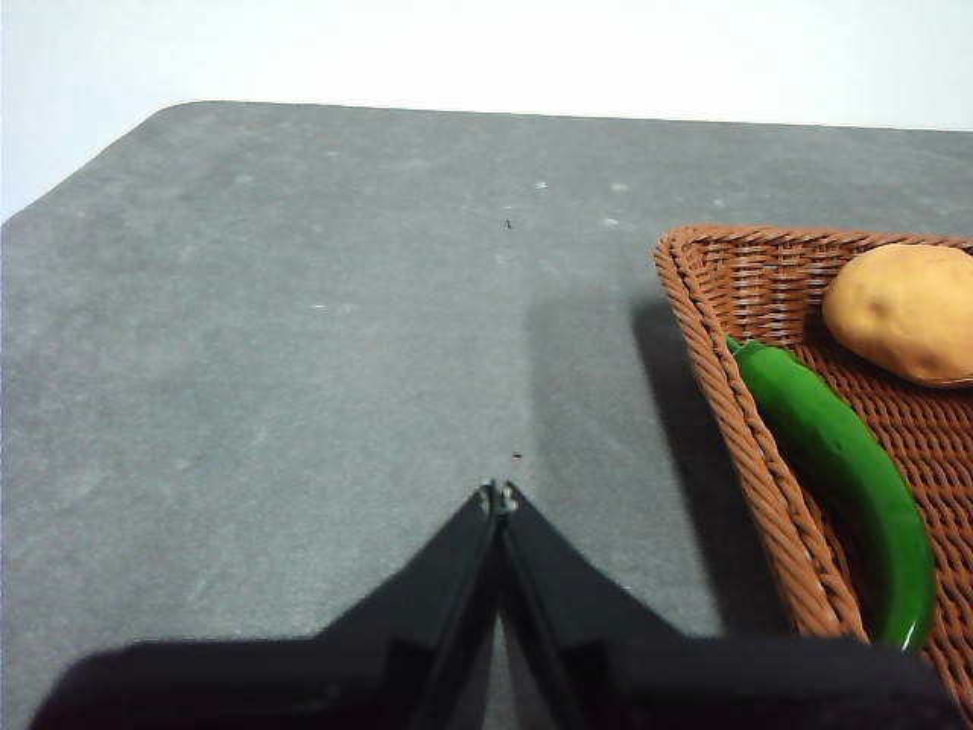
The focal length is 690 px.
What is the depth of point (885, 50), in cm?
70.3
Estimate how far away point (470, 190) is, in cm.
55.1
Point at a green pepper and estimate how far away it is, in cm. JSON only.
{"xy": [846, 464], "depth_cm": 25.5}
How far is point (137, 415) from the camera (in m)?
0.314
